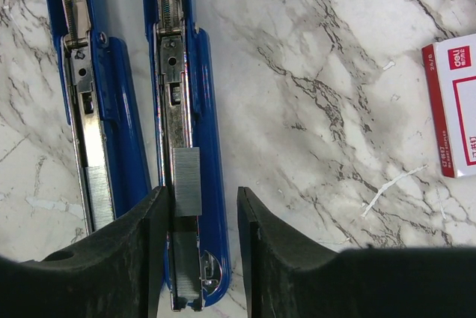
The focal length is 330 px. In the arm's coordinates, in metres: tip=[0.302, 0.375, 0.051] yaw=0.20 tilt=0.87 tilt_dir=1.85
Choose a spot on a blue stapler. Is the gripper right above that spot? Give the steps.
Blue stapler: at (102, 115)
Where the gripper would land: (205, 192)
Offset right in the image: about -0.051 m
Offset up in the image: about 0.037 m
Image right, in the arm's axes = (cos(yaw), sin(yaw)) = (cos(0.20), sin(0.20)) = (0.980, 0.199)
Image up, in the arm's axes = (-sin(yaw), cos(yaw)) = (-0.199, 0.980)
Move = offset right * image right + offset up * image up = -0.051 * (0.980, 0.199) + 0.037 * (-0.199, 0.980) = (-0.057, 0.026) m
Goal = tip + move = (0.302, 0.375) + (-0.057, 0.026) = (0.245, 0.401) m
Length of the move = sqrt((-0.057)^2 + 0.026^2) = 0.063 m
Lined up (within 0.02 m)? 0.063 >= 0.02, so no
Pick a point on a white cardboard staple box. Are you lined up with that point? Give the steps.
White cardboard staple box: at (472, 63)
Where the gripper would land: (205, 192)
Offset right in the image: about 0.129 m
Offset up in the image: about 0.061 m
Image right, in the arm's axes = (cos(yaw), sin(yaw)) = (cos(0.20), sin(0.20)) = (0.980, 0.199)
Image up, in the arm's axes = (-sin(yaw), cos(yaw)) = (-0.199, 0.980)
Move = offset right * image right + offset up * image up = 0.129 * (0.980, 0.199) + 0.061 * (-0.199, 0.980) = (0.114, 0.085) m
Goal = tip + move = (0.302, 0.375) + (0.114, 0.085) = (0.416, 0.460) m
Length of the move = sqrt(0.114^2 + 0.085^2) = 0.142 m
Lined up (within 0.02 m)? 0.142 >= 0.02, so no
